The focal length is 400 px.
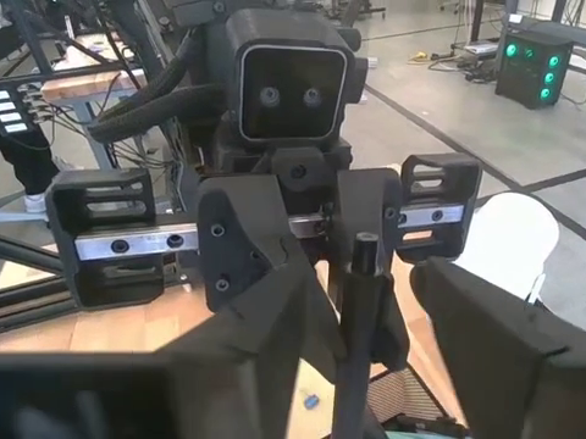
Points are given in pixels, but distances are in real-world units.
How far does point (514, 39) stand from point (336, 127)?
377.9cm

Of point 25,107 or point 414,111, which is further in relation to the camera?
point 414,111

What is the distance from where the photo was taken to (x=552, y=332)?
2.47 inches

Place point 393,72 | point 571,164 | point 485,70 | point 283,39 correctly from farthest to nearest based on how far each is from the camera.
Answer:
point 393,72, point 485,70, point 571,164, point 283,39

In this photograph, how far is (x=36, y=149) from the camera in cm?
193.5

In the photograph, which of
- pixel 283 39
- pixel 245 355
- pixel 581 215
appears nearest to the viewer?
pixel 245 355

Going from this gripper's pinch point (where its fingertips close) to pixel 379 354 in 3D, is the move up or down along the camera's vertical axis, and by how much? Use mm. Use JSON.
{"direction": "down", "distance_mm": 21}

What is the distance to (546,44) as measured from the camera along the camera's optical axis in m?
2.864

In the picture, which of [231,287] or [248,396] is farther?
[231,287]

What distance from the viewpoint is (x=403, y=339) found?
0.112 meters

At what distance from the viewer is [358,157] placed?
2762 mm

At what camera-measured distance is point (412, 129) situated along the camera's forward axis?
3051 millimetres

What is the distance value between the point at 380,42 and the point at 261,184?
5.806 metres

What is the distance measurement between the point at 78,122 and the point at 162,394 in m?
1.985

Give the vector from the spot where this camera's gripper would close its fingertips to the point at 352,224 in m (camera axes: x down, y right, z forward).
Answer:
(-0.017, 0.002, 0.037)

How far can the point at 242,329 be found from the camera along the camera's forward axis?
0.221 ft

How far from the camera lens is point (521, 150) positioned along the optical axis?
256.7cm

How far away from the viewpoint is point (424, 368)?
0.452 meters

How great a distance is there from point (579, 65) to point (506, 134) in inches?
42.23

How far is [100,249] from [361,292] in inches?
4.18

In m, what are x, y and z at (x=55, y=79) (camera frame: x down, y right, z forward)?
(-0.587, -0.992, 1.735)

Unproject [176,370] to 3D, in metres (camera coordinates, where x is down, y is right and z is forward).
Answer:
(0.015, -0.012, 0.041)

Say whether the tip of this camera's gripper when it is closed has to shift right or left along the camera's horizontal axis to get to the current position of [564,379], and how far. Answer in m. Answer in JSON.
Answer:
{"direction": "right", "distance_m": 0.018}

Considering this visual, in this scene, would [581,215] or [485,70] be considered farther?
[485,70]

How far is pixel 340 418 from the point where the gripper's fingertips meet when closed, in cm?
4.4

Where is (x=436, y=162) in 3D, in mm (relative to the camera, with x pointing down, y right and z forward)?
(-27, 69, 184)

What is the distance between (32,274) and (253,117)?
62.7 cm
